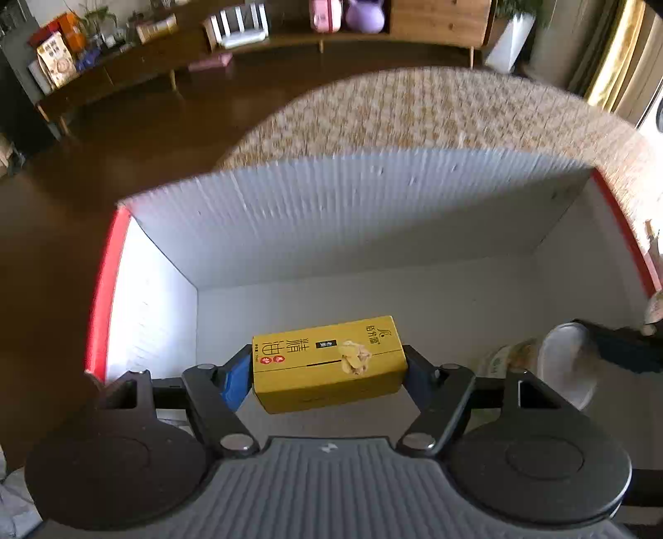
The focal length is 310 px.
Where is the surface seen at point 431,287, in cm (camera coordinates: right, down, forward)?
(7.3, 0.8, 21.4)

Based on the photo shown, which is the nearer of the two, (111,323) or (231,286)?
(111,323)

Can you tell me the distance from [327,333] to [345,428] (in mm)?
83

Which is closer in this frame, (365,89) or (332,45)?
(365,89)

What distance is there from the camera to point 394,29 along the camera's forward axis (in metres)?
1.076

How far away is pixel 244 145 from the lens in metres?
0.300

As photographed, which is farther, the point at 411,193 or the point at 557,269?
the point at 557,269

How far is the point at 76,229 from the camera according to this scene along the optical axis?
0.966 m

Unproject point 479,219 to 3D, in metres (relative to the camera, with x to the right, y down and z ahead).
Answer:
(0.099, -0.037, 0.185)

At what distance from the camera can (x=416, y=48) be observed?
4.335ft

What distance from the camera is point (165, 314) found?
0.171m

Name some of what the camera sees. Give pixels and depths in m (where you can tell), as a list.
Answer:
- yellow rectangular carton [327,362]: 0.123 m
- round patterned table [435,112]: 0.313 m
- clear plastic jar [563,369]
- red-rimmed white cardboard box [290,215]: 0.164 m

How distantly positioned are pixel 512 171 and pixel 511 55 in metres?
1.744

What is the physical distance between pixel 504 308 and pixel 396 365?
0.132m

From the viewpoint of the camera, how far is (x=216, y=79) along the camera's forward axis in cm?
128.9

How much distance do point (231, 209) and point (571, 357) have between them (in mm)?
185

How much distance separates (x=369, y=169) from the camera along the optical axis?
0.142 metres

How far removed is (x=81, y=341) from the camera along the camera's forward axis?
2.540ft
